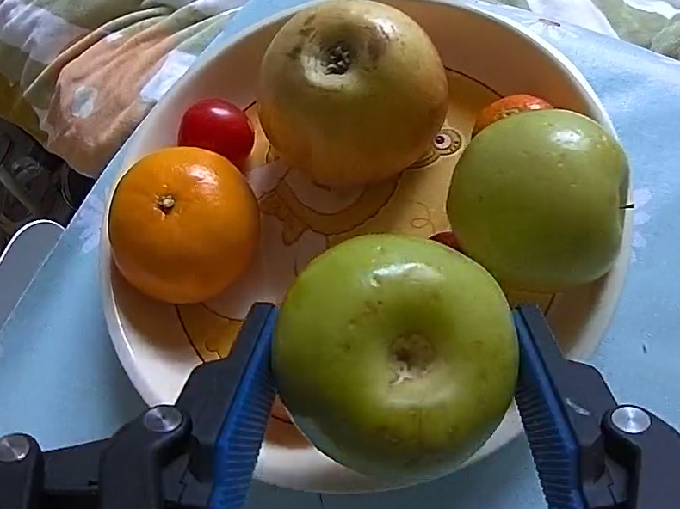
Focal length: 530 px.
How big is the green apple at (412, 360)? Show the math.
Physical span ≈ 4.8 cm
Opposite edges: (275, 330), (515, 383)
Apparent span = sqrt((515 - 275)^2 + (383 - 330)^2) = 246 px
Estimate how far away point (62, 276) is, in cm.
22.4
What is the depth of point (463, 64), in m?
0.224
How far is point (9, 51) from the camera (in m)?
0.632
